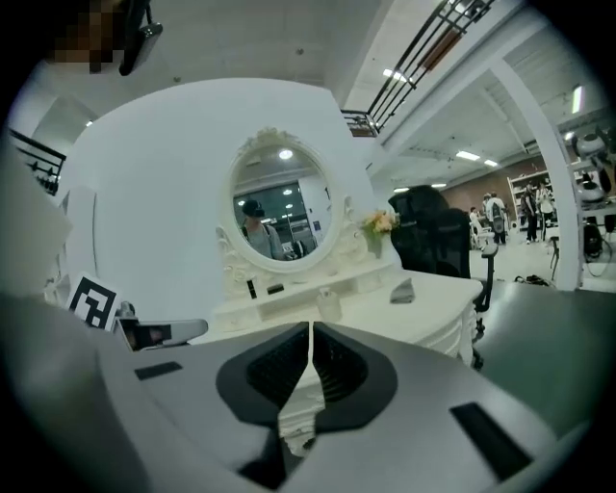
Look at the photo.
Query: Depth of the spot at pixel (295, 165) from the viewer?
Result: Around 0.657 m.
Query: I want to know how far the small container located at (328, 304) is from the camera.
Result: Around 0.393 m.
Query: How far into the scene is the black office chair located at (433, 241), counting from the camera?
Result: Around 0.580 m.
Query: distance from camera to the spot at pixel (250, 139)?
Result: Around 0.564 m.
